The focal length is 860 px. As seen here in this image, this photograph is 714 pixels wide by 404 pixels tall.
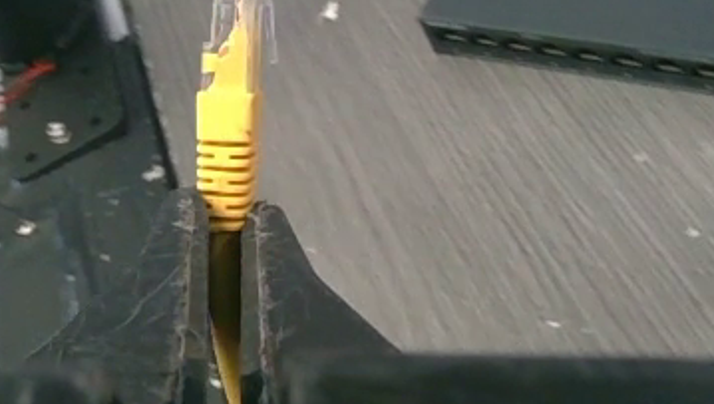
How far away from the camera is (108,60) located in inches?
17.52

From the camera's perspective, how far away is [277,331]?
3.46 inches

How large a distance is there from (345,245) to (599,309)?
0.325ft

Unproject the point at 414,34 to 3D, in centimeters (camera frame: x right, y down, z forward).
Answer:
(2.5, -7.6, 39.3)

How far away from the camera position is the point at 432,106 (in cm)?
37.1

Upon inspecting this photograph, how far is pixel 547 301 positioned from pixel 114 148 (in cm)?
22.4

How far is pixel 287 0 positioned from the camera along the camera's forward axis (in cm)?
43.3

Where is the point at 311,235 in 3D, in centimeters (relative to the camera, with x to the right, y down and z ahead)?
(-2.0, 1.3, 36.0)

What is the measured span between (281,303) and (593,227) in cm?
24.4

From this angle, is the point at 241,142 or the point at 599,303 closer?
the point at 241,142

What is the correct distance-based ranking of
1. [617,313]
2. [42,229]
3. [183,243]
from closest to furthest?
[183,243] → [617,313] → [42,229]

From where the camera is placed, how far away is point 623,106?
340 mm

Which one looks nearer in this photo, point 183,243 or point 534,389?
point 534,389

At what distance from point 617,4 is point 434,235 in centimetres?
11.1

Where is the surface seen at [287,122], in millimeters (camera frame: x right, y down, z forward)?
(-33, -37, 394)

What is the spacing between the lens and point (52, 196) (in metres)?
0.42

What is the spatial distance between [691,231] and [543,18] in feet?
0.31

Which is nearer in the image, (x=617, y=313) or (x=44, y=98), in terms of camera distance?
(x=617, y=313)

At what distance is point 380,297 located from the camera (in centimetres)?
33.6

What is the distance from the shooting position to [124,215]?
0.40 meters

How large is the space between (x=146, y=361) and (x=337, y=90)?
1.057 feet

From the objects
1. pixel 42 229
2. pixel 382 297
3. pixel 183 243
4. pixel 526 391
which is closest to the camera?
pixel 526 391

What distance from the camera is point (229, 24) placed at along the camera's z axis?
5.11 inches
